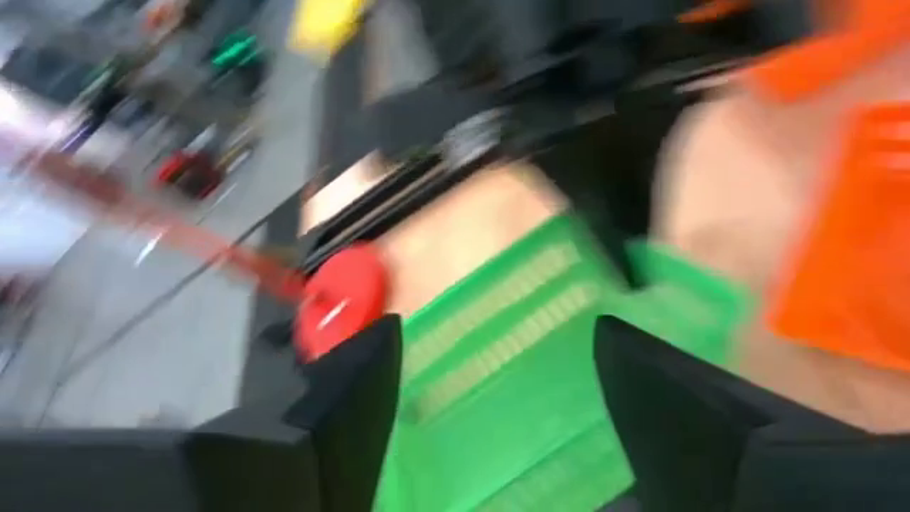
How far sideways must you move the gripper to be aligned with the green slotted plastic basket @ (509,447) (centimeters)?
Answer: For the green slotted plastic basket @ (509,447): 1.5 cm right.
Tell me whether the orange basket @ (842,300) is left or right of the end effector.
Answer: Right, no doubt.
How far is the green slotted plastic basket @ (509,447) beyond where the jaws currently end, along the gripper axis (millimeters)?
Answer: Still 85 mm.
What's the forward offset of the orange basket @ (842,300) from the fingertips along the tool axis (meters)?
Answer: 0.158 m or so.
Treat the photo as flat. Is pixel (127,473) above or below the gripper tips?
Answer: Pixel (127,473) appears below the gripper tips in the photo.
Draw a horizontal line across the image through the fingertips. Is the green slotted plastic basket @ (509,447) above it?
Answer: No.
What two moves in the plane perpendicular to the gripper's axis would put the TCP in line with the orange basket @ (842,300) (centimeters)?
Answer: Aligning the claw with the orange basket @ (842,300) in the tool frame takes 22.4 cm right and 6.3 cm down.
